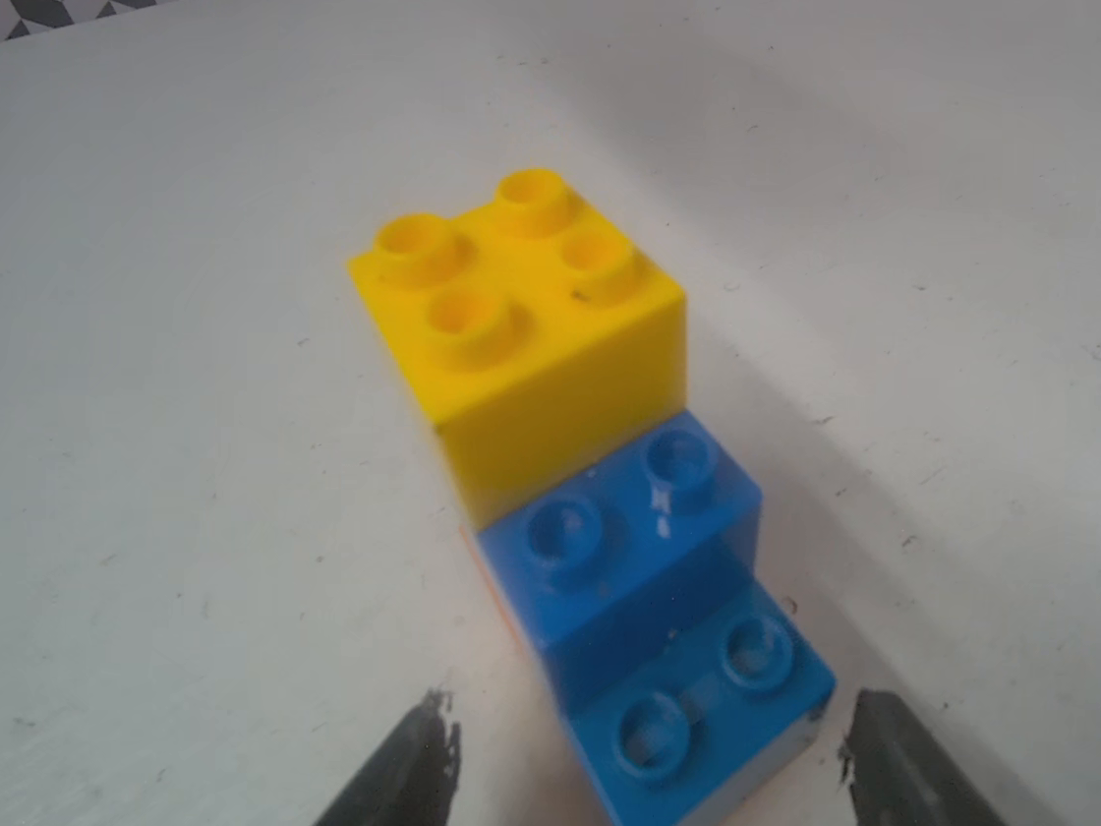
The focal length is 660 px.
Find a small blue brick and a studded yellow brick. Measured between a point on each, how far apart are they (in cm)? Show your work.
Small blue brick: at (616, 560), depth ≈ 8.1 cm
Studded yellow brick: at (532, 322), depth ≈ 8.0 cm
Difference in the image plane ≈ 2.9 cm
Depth difference = 8.1 - 8.0 = 0.1 cm
Straight-line distance = √(difference in the image plane² + depth difference²) = √(2.9² + 0.1²) = 2.9 cm
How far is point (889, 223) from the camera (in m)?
0.204
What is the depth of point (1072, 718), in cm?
10.8
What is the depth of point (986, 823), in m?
0.064
